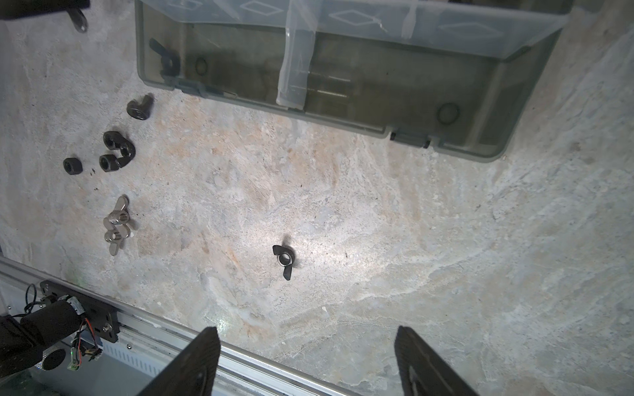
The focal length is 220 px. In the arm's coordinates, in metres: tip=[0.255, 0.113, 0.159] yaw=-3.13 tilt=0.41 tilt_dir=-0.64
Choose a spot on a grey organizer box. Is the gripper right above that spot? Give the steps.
Grey organizer box: at (426, 73)
Spot straight below the gripper: (350, 233)
Gap right in the picture ≈ 0.055 m
Gap up in the picture ≈ 0.131 m
Picture right, in the arm's axes = (cos(yaw), sin(yaw)) = (cos(-3.13), sin(-3.13)) = (-1.000, -0.012)
Picture up, in the arm's axes = (-sin(yaw), cos(yaw)) = (0.012, -1.000)
Move = gap right × picture right + gap up × picture up = 0.055 × (-1.000, -0.012) + 0.131 × (0.012, -1.000) = (-0.053, -0.132) m
Goal = tip + move = (0.255, 0.113) + (-0.053, -0.132) = (0.202, -0.019) m
Distance to move = √((-0.053)² + (-0.132)²) = 0.142 m
Lined up (within 0.02 m)? 0.142 ≥ 0.02, so no
